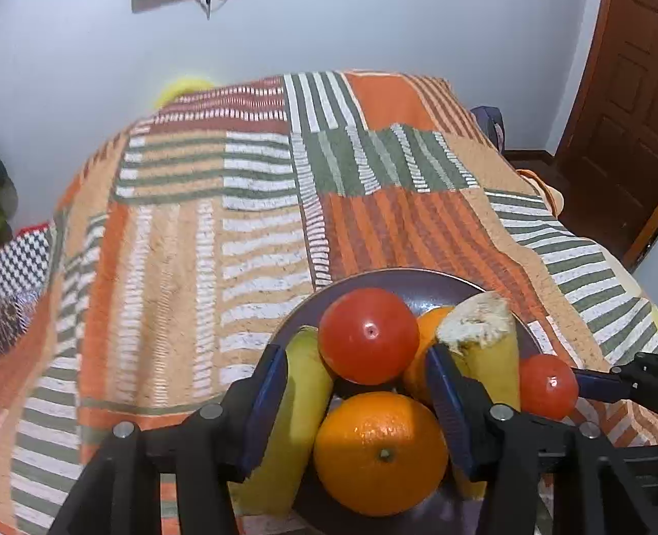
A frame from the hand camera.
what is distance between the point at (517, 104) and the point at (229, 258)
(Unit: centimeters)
Best guess: 182.5cm.

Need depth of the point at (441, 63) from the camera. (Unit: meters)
The point at (441, 63) sits about 1.106m away.

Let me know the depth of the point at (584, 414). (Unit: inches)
Depth: 5.9in.

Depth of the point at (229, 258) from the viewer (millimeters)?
Maybe 265mm.

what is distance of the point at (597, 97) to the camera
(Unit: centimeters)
I'd estimate 113.9cm.

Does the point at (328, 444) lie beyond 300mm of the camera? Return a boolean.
false

